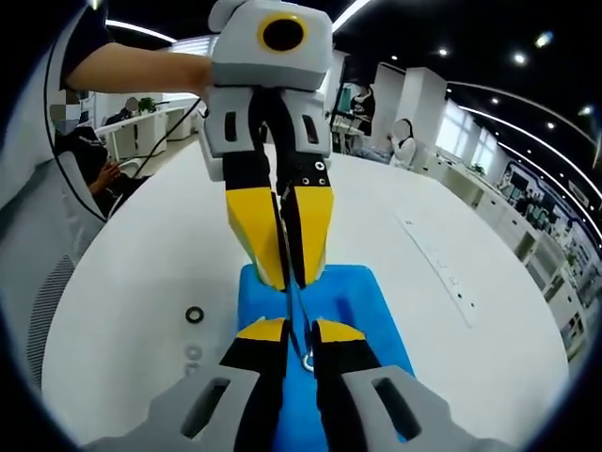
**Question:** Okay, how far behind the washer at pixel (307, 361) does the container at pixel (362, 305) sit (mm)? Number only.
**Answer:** 31

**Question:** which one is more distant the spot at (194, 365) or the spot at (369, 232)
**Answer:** spot at (369, 232)

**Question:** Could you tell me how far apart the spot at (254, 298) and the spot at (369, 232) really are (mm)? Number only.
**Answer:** 239

